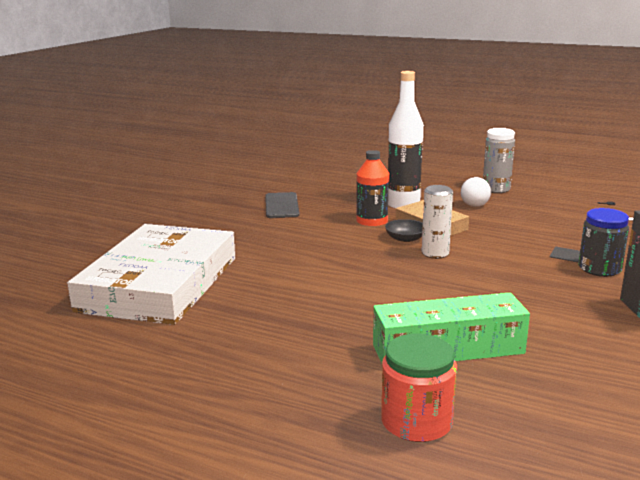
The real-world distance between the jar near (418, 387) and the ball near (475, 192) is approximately 0.84 m.
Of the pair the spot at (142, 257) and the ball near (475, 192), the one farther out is the ball near (475, 192).
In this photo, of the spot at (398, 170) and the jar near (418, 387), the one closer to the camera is the jar near (418, 387).
